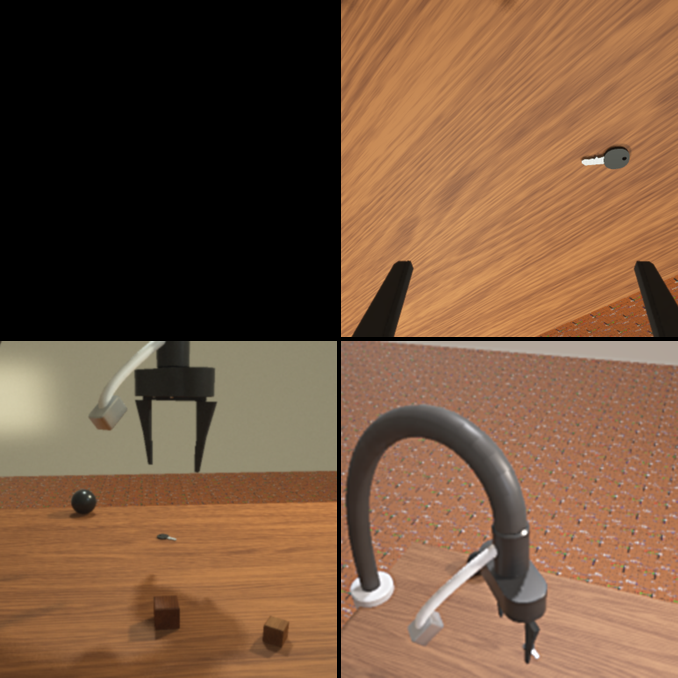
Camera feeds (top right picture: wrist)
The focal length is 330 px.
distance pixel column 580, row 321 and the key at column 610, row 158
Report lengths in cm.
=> 233 cm
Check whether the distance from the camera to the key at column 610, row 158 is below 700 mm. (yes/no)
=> yes
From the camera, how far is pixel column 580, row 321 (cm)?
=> 232 cm
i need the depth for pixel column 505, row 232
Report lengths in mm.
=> 364 mm
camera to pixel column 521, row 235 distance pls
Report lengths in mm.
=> 367 mm
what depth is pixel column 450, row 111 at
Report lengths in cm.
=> 27 cm
